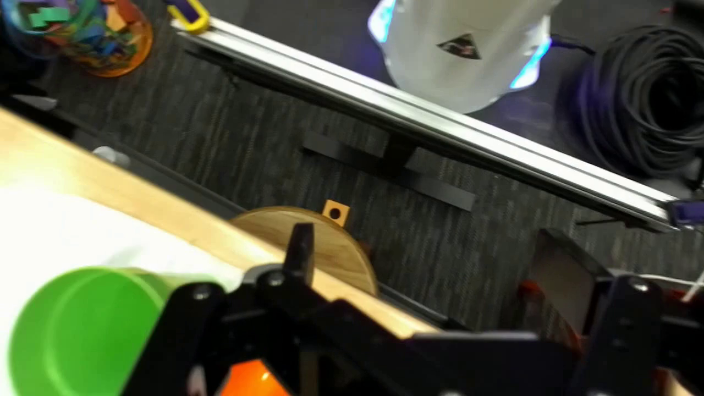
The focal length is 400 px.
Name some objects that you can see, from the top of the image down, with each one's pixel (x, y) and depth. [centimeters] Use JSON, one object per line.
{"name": "orange object", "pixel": [114, 20], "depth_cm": 150.0}
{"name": "coiled black cable", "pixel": [638, 102], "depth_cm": 43.0}
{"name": "orange object", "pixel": [337, 212], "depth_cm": 152.9}
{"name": "round wooden stool", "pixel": [336, 253], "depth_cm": 77.4}

